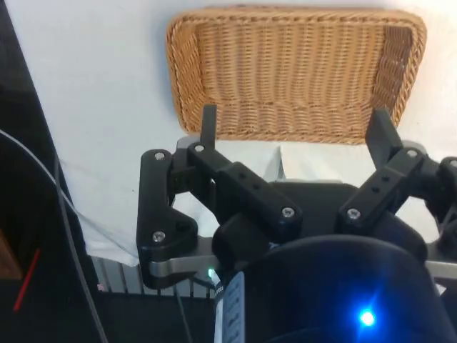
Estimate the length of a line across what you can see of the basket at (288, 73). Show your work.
Actual span ≈ 30.1 cm
Opposite edges: (169, 71), (415, 77)
Span in the image = √((415 - 169)² + (77 - 71)²) = 246 px
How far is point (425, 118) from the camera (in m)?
0.647
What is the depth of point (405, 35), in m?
0.513
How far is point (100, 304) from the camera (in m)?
1.076
